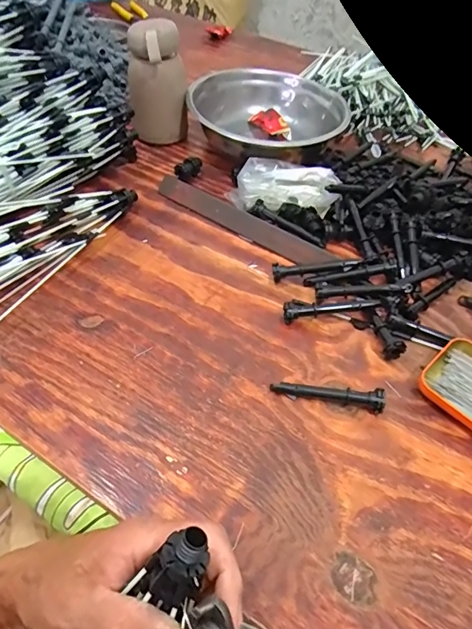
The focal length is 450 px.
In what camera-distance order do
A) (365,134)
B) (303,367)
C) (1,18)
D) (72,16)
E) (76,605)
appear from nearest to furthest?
(76,605), (303,367), (1,18), (365,134), (72,16)

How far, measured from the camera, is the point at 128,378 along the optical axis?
1.300 ft

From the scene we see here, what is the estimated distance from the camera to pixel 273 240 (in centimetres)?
52.0

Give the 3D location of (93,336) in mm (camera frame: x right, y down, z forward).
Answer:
(-135, 21, 425)

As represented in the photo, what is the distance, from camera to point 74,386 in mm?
386

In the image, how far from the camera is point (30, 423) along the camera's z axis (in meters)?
0.358

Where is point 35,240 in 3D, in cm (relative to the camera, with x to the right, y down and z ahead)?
(-20.8, -7.7, 46.4)

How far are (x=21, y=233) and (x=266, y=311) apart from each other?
0.261 metres

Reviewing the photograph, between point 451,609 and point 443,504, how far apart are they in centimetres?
7.0

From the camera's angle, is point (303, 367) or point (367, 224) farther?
point (367, 224)

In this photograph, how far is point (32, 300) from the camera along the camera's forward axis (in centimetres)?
44.8

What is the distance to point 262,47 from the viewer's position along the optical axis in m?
1.021

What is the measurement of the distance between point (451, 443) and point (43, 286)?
40.6 centimetres

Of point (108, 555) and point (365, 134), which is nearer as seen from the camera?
point (108, 555)

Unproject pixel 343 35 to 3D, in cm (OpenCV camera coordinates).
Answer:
(42.8, -110.7, 178.3)

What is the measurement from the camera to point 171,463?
1.140 ft

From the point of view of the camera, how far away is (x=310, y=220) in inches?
21.00

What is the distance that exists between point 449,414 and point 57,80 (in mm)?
536

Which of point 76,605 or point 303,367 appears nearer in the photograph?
point 76,605

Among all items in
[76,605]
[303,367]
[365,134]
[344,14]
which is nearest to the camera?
[76,605]

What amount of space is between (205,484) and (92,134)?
407 mm

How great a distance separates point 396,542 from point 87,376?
27.7cm

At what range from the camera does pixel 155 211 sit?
562 mm
